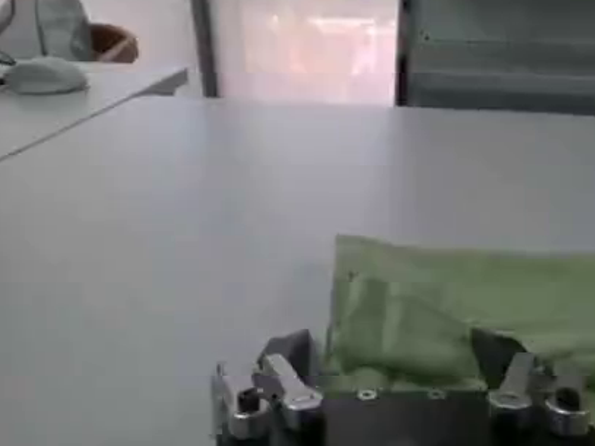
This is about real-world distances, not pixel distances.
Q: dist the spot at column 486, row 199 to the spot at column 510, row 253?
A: 8.6 centimeters
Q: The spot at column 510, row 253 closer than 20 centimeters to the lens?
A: No
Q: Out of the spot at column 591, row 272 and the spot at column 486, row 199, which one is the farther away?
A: The spot at column 486, row 199
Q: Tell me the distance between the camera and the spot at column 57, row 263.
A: 30.6 centimeters
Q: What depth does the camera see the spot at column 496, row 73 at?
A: 103.4 centimeters
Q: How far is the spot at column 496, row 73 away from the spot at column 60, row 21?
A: 119.3 centimeters
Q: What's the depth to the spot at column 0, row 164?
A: 45.8 centimeters
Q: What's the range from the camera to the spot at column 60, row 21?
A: 144.7 centimeters
